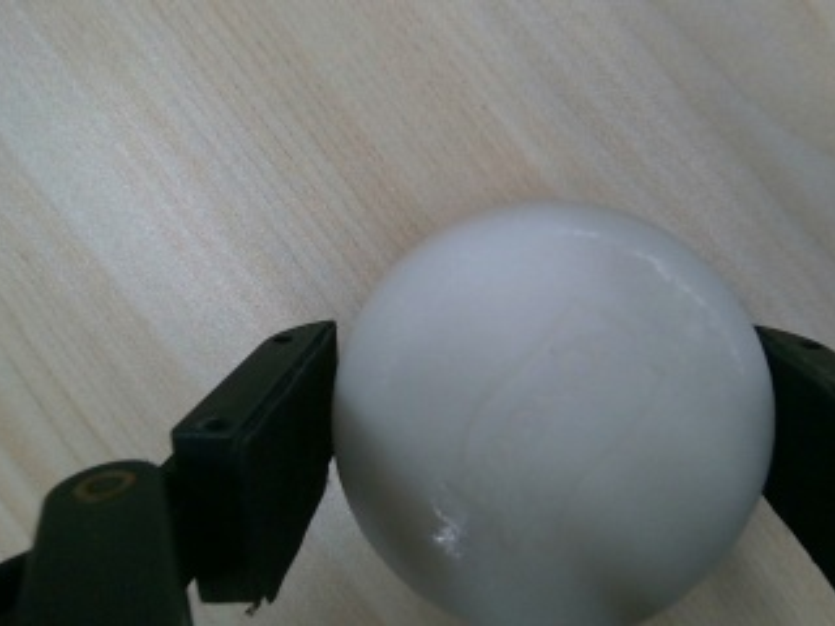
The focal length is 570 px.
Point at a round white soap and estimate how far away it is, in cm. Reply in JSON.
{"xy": [554, 384], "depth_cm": 7.0}
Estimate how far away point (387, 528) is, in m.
0.075
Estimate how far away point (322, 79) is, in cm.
11.1
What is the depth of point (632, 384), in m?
0.070
